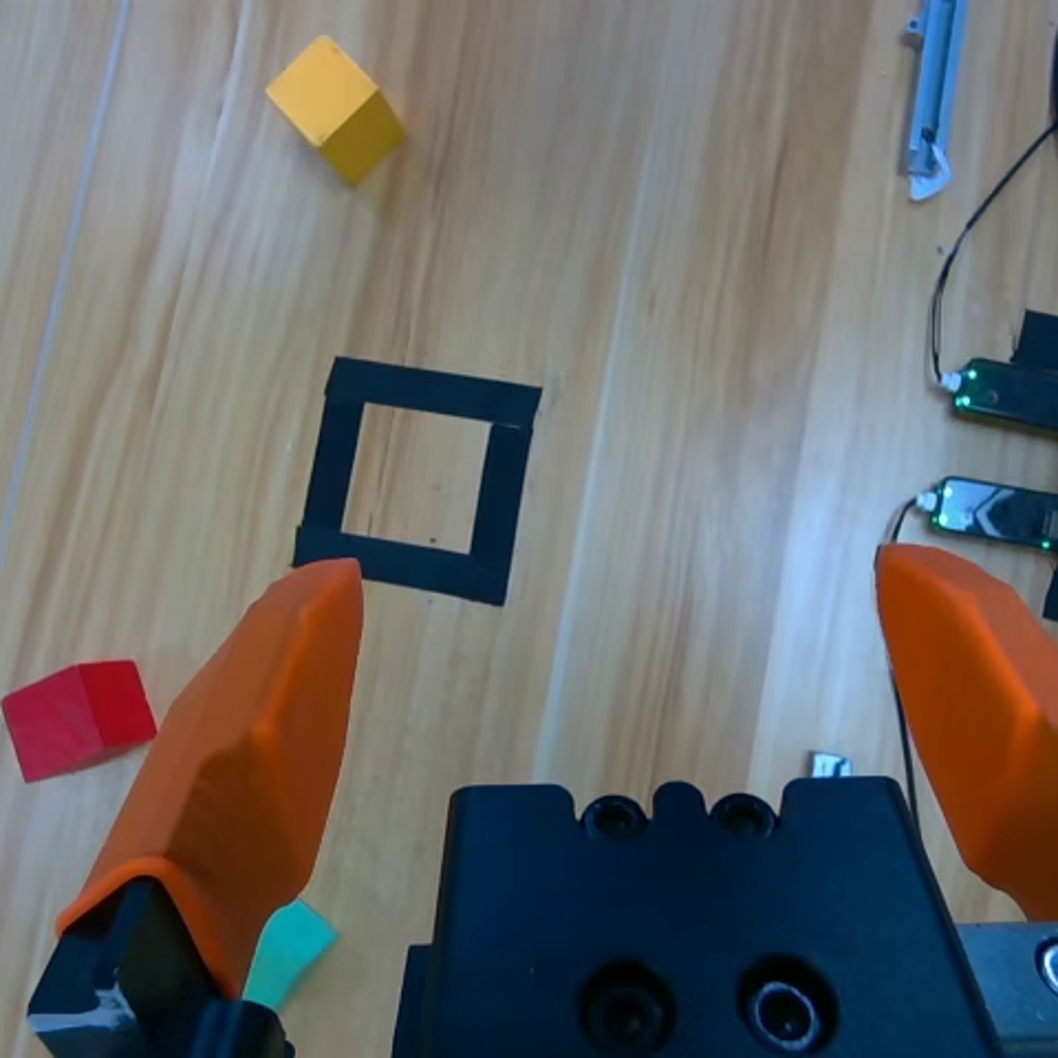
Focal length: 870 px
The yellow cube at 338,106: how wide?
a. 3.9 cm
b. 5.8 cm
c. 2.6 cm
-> a
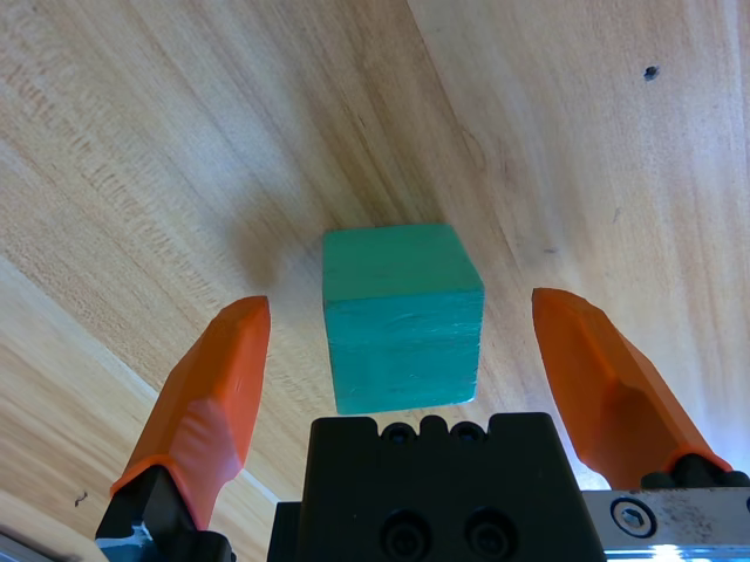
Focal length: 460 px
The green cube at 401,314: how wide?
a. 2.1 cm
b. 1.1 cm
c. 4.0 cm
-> c
